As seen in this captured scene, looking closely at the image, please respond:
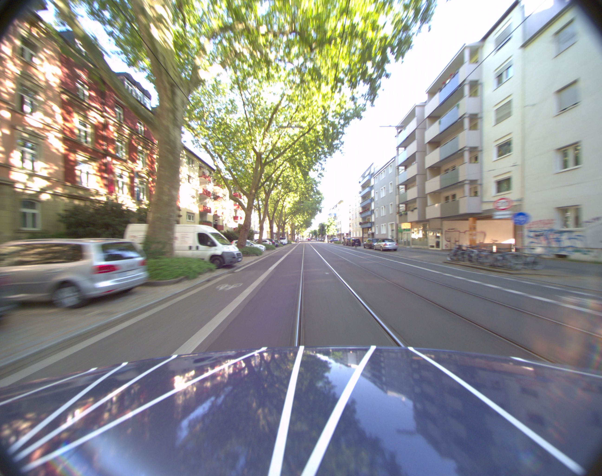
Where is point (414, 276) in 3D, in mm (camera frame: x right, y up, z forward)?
(4760, -1512, 8974)

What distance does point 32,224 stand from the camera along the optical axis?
13.7 meters

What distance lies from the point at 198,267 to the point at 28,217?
542 inches

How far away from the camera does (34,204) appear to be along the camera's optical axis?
13.9 metres

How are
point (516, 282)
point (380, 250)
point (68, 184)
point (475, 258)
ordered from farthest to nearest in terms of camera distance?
point (380, 250), point (68, 184), point (475, 258), point (516, 282)

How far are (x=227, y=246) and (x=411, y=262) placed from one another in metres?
12.1

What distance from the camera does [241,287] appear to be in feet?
25.3

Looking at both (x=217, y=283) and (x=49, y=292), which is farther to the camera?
(x=217, y=283)

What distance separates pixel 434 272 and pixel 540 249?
909 centimetres

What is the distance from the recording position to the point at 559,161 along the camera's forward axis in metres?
12.4

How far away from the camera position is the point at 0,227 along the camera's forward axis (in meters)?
11.4

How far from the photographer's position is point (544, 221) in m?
13.1

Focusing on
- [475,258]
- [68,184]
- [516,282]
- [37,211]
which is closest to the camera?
[516,282]

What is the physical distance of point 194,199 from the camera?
108 feet

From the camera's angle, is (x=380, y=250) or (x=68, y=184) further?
(x=380, y=250)

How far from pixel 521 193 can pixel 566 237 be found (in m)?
4.11

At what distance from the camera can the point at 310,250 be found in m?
27.1

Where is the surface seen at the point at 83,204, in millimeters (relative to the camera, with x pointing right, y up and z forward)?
(-16884, 2786, 16325)

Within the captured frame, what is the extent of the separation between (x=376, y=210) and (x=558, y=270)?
114ft

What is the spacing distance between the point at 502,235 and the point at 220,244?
28.6 m

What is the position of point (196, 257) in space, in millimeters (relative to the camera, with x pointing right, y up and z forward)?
(-5616, -905, 11240)

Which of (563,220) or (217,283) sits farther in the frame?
(563,220)

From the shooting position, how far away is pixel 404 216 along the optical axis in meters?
28.6
